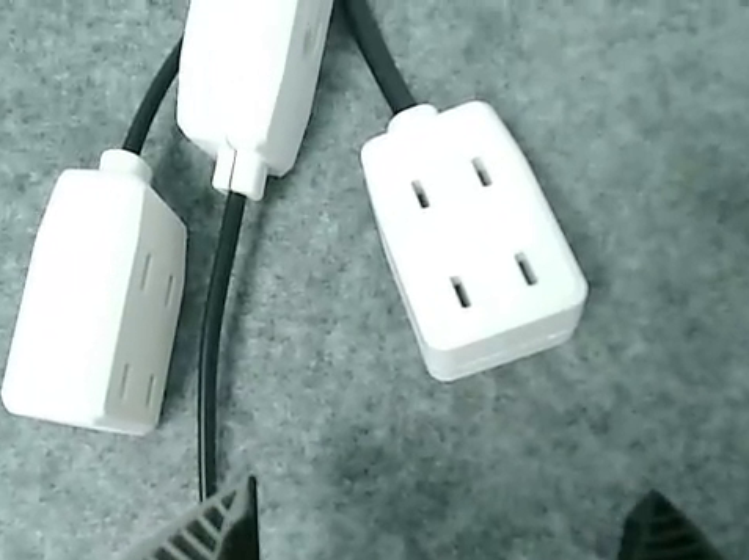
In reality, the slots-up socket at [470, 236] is 3.0 cm wide.
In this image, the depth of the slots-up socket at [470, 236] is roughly 12.8 cm.
